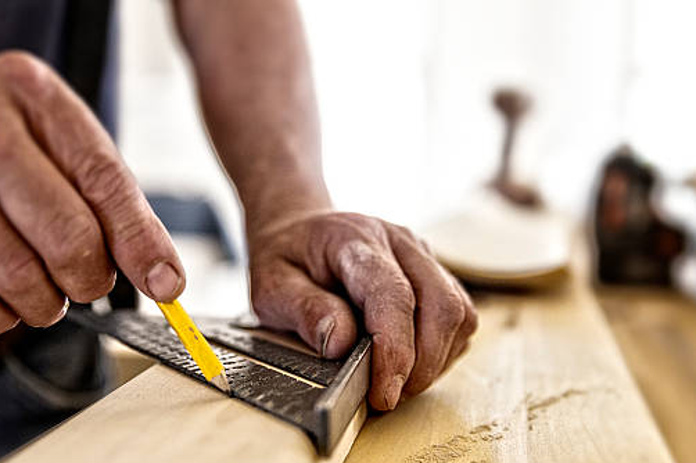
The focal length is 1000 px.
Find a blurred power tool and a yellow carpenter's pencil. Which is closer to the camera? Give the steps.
Blurred power tool: at (632, 225), depth ≈ 96.7 cm
Yellow carpenter's pencil: at (194, 344), depth ≈ 38.8 cm
Depths: 38.8 < 96.7
Closer to the camera: yellow carpenter's pencil
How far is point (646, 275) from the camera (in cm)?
97.8
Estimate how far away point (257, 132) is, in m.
0.57
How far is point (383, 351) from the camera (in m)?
0.41
